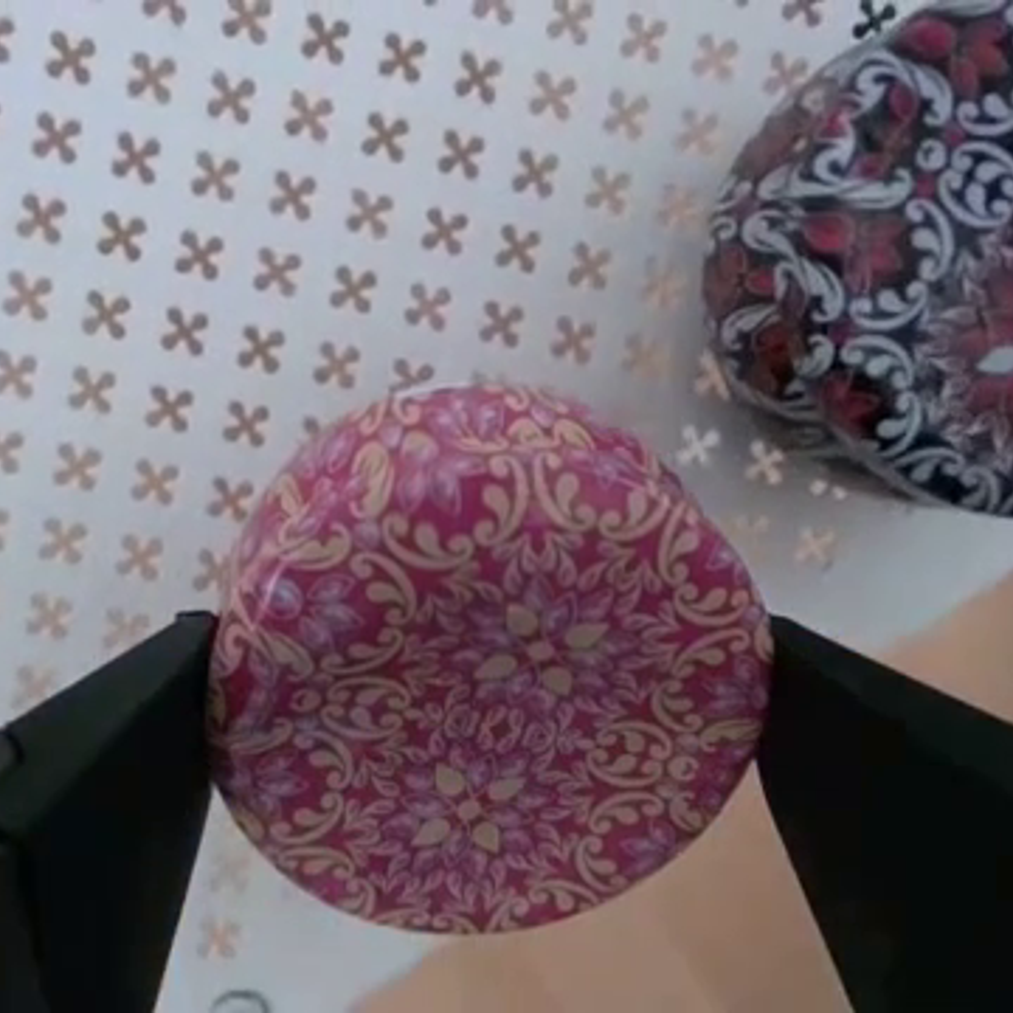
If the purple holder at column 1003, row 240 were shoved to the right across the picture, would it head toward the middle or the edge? the edge
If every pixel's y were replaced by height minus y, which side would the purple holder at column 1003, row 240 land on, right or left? right
